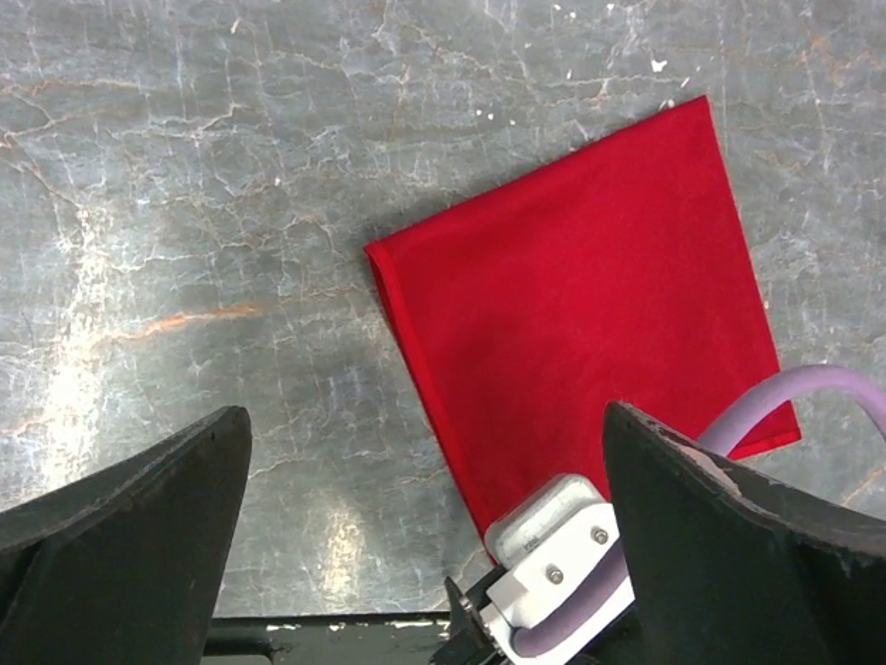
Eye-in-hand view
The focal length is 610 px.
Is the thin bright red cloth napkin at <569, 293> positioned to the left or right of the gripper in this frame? right
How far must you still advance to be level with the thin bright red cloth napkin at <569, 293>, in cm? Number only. 17.3
